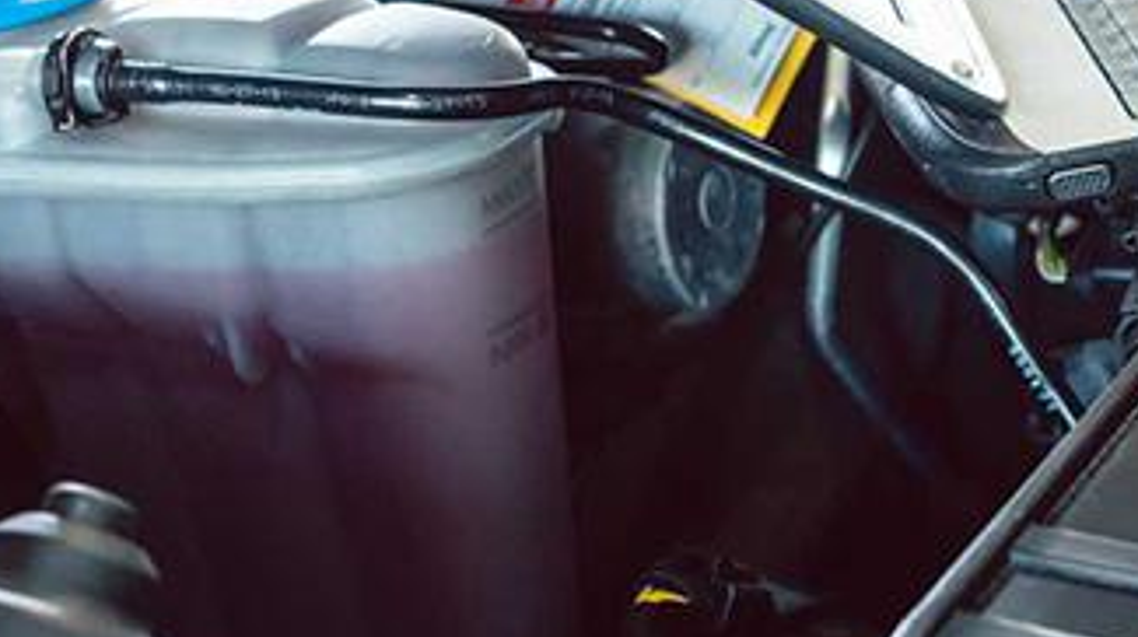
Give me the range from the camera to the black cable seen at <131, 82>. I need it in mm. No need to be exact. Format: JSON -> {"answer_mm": 757}
